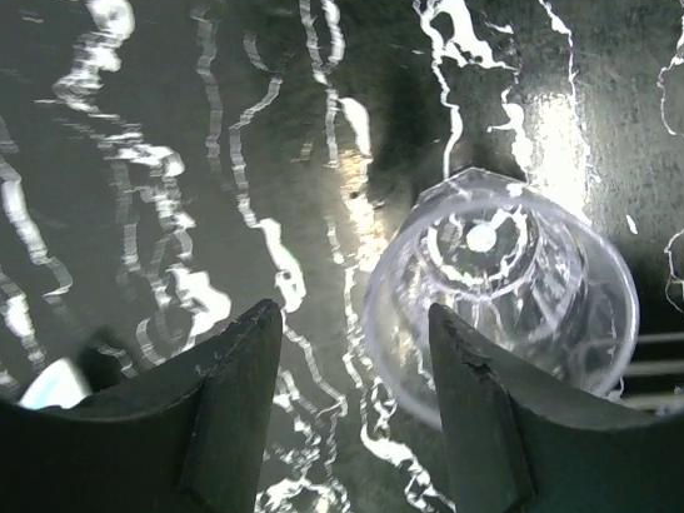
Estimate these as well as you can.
Tell me how far into the scene pixel column 555, row 138 sits, measured from the camera. Report lengths in mm. ~209 millimeters
camera to pixel column 225, row 6 longer than camera to pixel column 305, row 299? no
what depth is pixel column 55, row 145 at
Report lengths in mm. ~259 millimeters
I want the one farther from the camera, pixel column 513, row 454 or pixel column 21, row 66. pixel column 21, row 66
Along the viewing direction, how far away is pixel column 24, row 149? Report lengths in mm. ~263 millimeters
Give the 3D distance separating pixel column 21, row 66 and pixel column 55, row 145. Report lengths in mm. ~40 millimeters
How far is pixel column 24, row 149 to pixel column 225, row 6? Report lengths in mm. ~137 millimeters
